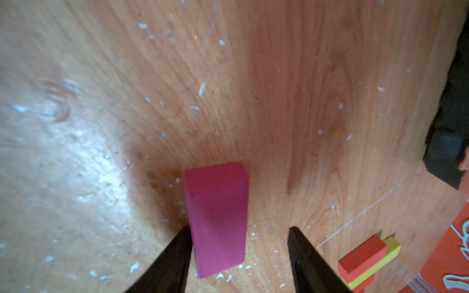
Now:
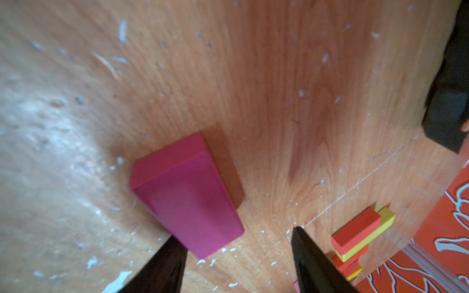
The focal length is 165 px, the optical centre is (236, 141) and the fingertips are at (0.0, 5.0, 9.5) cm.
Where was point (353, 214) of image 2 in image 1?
[360, 241]
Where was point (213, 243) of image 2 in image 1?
[231, 257]
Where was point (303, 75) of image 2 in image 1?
[322, 118]
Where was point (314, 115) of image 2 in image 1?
[329, 149]
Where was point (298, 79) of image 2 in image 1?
[318, 121]
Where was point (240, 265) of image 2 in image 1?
[253, 284]
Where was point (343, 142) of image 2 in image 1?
[352, 173]
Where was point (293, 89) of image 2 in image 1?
[314, 129]
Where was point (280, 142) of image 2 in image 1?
[299, 171]
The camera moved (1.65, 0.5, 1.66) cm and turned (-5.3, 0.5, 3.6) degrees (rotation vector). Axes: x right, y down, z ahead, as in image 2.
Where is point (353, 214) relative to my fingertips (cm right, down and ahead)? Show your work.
In image 1: (360, 241)
Lens distortion: small
Corrected for the turn = (360, 241) rotated by (5.3, -0.5, -3.6) degrees = (357, 213)
Disparity in x = 357 - 353 = 4 px, too small to triangulate
Depth ≈ 19.6 cm
Right of the camera ≈ 13.9 cm
Down from the camera ≈ 8.2 cm
From the fingertips = (right, down, depth) - fingertips = (13.9, 8.2, 19.6) - (0.0, 5.0, 9.5) = (13.9, 3.2, 10.1) cm
If I closed now, would that point be between the fingertips? no
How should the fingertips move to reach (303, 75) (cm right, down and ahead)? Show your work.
In image 1: (322, 118)
Lens distortion: small
Corrected for the turn = (322, 118) rotated by (5.3, -0.5, -3.6) degrees = (320, 97)
Disparity in y = 97 - 75 = 22 px
Pixels from centre = 97 - 141 = -44 px
Depth = (focal length · move down - pixels from centre · move ahead) / disparity = (165 · 0.5 - (-44) · 1.66) / 22 = (82.5 - (-73.04)) / 22 = 155.54 / 22 = 7.1 cm
Right of the camera = (x - centre x) · depth / focal length = (303 - 236) · 7.1 / 165 = 2.9 cm
Down from the camera = (y - centre y) · depth / focal length = (75 - 141) · 7.1 / 165 = -2.8 cm
From the fingertips = (right, down, depth) - fingertips = (2.9, -2.8, 7.1) - (0.0, 5.0, 9.5) = (2.9, -7.8, -2.4) cm
If I closed now, would that point be between the fingertips? no
